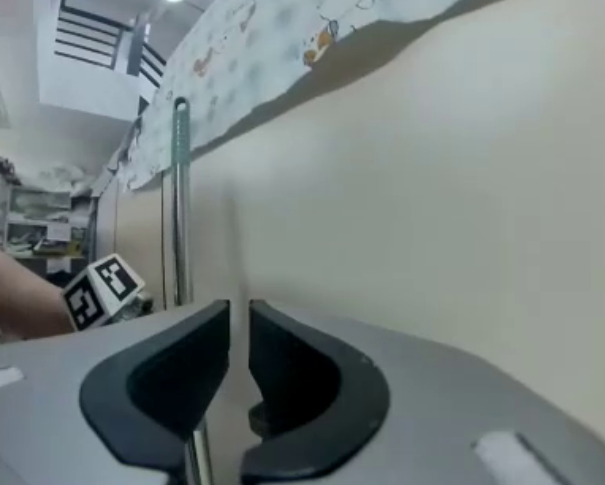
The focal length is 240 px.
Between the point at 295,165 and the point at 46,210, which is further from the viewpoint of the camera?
the point at 46,210

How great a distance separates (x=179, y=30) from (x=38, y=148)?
3331 millimetres

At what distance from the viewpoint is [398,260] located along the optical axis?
9.46 inches

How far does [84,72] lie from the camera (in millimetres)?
1390

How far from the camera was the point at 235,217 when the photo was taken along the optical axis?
38.9 cm

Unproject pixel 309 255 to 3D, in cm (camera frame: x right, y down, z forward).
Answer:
(0.9, 1.7, 30.4)

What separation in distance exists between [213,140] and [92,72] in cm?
275.8

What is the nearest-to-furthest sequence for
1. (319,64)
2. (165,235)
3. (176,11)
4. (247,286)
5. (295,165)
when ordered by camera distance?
1. (319,64)
2. (295,165)
3. (247,286)
4. (165,235)
5. (176,11)

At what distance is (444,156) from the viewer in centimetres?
20.3

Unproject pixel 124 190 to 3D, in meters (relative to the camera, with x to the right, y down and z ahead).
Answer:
(-0.880, -0.225, 0.955)

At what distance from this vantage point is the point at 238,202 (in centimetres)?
38.2

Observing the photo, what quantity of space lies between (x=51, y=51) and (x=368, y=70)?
2861mm

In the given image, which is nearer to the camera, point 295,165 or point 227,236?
point 295,165

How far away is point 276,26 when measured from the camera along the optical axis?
10.69 inches

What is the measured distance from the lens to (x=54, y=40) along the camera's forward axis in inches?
35.21

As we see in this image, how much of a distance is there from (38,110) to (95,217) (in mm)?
1332

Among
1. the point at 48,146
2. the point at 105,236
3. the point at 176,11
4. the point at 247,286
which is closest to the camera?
the point at 247,286

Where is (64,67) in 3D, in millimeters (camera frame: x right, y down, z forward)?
(-2353, -1689, 1193)

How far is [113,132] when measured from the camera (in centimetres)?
196.6

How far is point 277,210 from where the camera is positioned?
0.33 m

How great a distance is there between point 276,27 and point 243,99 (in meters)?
0.13

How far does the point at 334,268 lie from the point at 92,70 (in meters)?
3.09

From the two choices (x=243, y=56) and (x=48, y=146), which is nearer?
(x=243, y=56)
